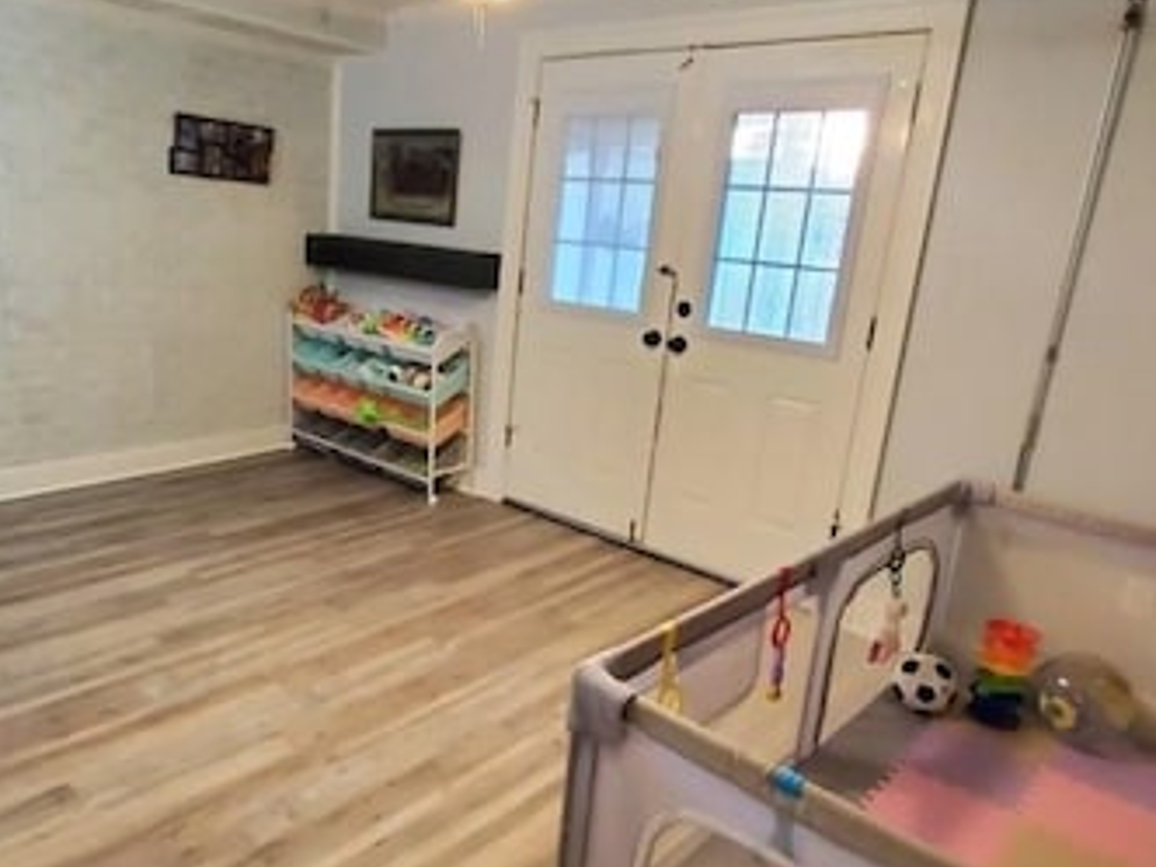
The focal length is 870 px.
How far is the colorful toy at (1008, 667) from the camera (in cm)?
279.7
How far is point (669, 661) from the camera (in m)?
1.691
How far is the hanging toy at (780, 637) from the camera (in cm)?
203.1
